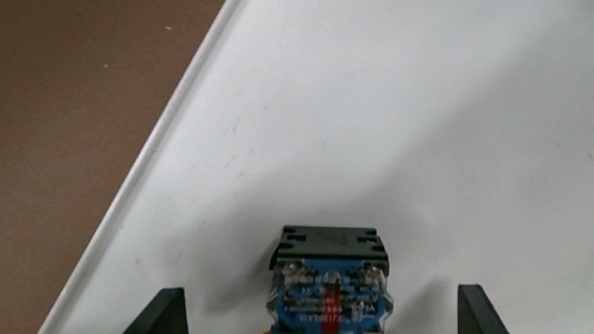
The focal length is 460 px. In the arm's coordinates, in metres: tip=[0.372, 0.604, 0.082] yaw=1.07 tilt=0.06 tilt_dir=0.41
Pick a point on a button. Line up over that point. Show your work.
Button: pixel (327, 307)
Spot straight below the gripper: (321, 293)
Gap right in the image ≈ 0.002 m
Gap up in the image ≈ 0.011 m (measured in the arm's xy plane; from this camera angle, the point appears below the landing spot)
Image right, in the arm's axes = (cos(yaw), sin(yaw)) = (cos(1.07), sin(1.07)) = (0.480, 0.877)
Image up, in the arm's axes = (-sin(yaw), cos(yaw)) = (-0.877, 0.480)
Move = gap right * image right + gap up * image up = 0.002 * (0.480, 0.877) + 0.011 * (-0.877, 0.480) = (-0.009, 0.007) m
Goal = tip + move = (0.372, 0.604) + (-0.009, 0.007) = (0.363, 0.611) m
Length of the move = sqrt((-0.009)^2 + 0.007^2) = 0.011 m
Lined up to begin with (within 0.02 m)? 0.011 < 0.02, so yes
